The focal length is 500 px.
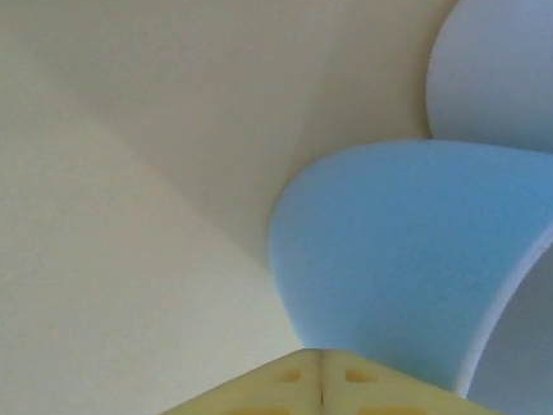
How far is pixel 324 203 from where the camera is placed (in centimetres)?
13.1

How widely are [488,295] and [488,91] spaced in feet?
0.305

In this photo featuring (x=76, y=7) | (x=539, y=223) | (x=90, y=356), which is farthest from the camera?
(x=90, y=356)

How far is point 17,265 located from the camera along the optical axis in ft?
0.471

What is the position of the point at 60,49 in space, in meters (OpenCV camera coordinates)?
(-0.056, -0.041, 0.134)

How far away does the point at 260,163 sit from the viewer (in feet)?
0.540

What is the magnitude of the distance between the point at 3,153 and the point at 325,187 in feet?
0.278

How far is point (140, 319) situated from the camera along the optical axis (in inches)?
6.36

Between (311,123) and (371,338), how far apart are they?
8.9 centimetres

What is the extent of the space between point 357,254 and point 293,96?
2.89 inches

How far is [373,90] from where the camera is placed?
0.174 meters

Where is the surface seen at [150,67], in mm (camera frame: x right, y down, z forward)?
(-35, -40, 144)

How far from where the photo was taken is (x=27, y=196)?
14.0 centimetres

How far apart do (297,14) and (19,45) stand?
7.9 centimetres

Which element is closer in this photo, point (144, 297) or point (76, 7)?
point (76, 7)

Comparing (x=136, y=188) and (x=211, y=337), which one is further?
(x=211, y=337)

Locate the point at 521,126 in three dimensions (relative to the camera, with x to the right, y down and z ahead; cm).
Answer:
(7.1, -2.4, 13.9)

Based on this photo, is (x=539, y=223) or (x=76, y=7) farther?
(x=76, y=7)

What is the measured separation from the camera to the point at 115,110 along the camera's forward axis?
0.143 meters

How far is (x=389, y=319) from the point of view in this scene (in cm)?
9.3

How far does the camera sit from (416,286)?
0.294 feet

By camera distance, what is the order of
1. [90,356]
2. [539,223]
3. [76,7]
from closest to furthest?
[539,223] < [76,7] < [90,356]
